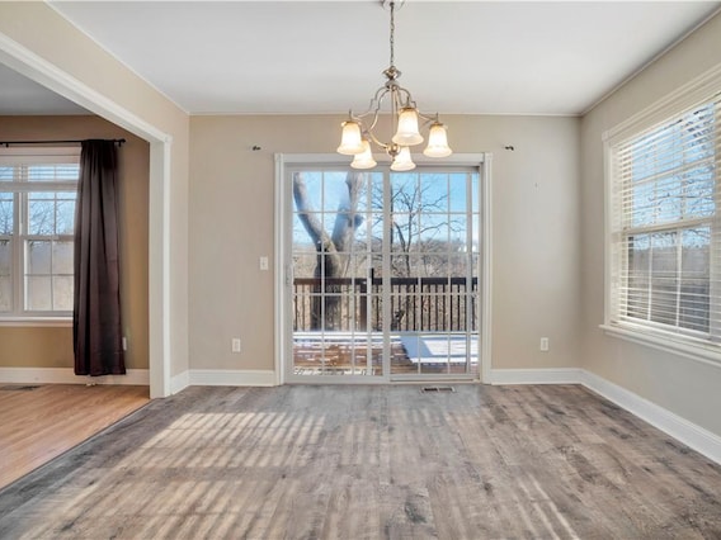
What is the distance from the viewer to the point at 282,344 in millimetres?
3826

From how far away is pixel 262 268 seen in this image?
3.80 m

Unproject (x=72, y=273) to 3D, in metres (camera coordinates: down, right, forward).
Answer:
(0.03, -2.88, 4.02)

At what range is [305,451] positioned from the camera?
2431mm

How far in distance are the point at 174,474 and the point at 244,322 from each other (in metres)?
1.74

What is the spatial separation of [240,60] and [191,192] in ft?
4.92

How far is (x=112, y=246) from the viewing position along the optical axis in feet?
12.3

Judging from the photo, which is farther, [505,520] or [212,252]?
[212,252]

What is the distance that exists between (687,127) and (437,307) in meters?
2.36

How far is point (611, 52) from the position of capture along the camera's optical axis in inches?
103

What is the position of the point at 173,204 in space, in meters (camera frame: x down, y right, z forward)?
(-0.59, -1.69, 3.60)

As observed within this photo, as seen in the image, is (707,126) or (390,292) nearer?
(707,126)

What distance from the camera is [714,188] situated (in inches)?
89.2

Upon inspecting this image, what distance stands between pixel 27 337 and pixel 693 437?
564 centimetres

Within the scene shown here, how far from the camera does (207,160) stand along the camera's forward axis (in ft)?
12.6

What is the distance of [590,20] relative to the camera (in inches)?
89.7

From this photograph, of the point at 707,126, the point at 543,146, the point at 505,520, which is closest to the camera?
the point at 505,520

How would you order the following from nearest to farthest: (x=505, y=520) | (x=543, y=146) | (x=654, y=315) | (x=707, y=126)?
(x=505, y=520)
(x=707, y=126)
(x=654, y=315)
(x=543, y=146)

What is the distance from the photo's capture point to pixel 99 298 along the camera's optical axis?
374 cm

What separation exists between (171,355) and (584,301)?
3.89 metres

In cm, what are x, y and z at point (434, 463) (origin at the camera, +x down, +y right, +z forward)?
(113, 44, 224)

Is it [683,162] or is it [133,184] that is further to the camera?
[133,184]

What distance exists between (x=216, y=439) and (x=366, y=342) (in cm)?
163
